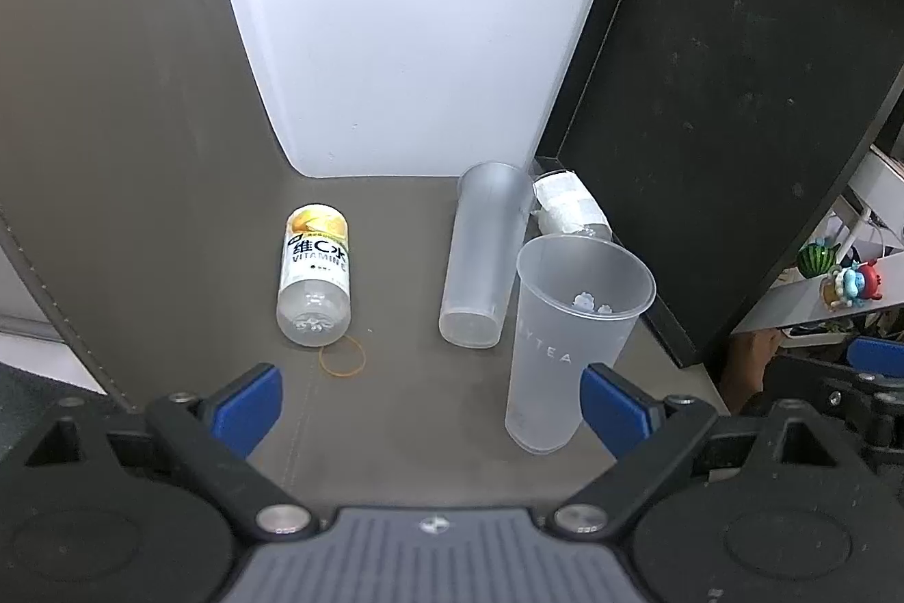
<question>The white-labelled bottle at (314, 281): how wide?
(1) 33 mm
(2) 11 mm
(3) 19 mm
(4) 58 mm</question>
<answer>(4) 58 mm</answer>
